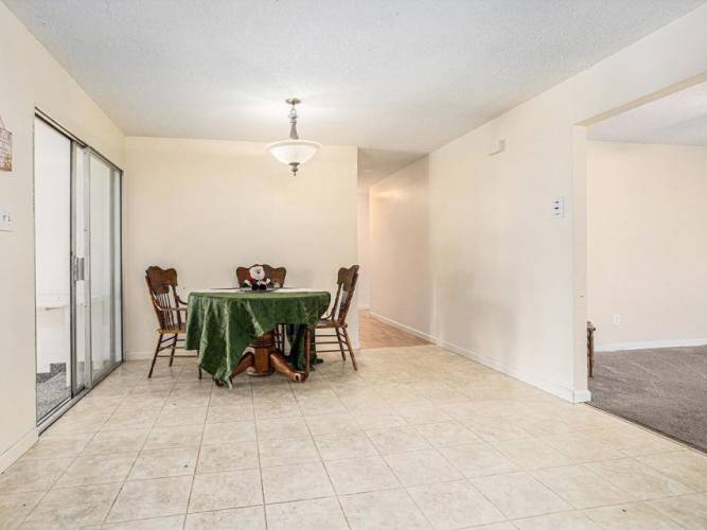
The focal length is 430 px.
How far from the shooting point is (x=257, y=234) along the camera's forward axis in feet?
16.3

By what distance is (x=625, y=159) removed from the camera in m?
5.33

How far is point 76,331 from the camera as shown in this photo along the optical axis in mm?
3214

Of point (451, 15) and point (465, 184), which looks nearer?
point (451, 15)

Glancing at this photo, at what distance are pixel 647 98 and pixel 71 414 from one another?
4.36 meters

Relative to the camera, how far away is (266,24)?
245cm

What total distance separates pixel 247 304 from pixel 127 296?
2012 mm

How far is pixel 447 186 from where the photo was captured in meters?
5.26

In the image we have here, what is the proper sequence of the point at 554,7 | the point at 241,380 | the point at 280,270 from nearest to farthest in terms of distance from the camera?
the point at 554,7 < the point at 241,380 < the point at 280,270

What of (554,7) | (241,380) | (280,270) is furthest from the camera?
(280,270)

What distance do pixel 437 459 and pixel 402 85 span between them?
8.76 ft

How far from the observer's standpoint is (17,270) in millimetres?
2297

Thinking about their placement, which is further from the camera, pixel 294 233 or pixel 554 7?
pixel 294 233

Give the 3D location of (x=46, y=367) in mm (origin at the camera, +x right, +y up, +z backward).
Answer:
(-2880, -957, -3864)

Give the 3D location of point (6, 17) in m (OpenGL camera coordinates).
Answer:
(-1.86, 1.33, -2.21)

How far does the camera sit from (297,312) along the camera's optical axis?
354 cm

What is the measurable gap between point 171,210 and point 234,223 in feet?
2.33

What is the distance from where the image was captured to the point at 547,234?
141 inches

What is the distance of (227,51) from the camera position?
276 cm

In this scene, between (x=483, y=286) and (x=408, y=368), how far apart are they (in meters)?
1.15

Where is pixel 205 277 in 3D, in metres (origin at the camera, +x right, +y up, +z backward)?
(-1.69, -0.14, -4.79)

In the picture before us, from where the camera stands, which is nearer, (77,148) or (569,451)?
(569,451)

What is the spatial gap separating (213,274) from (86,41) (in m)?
2.68
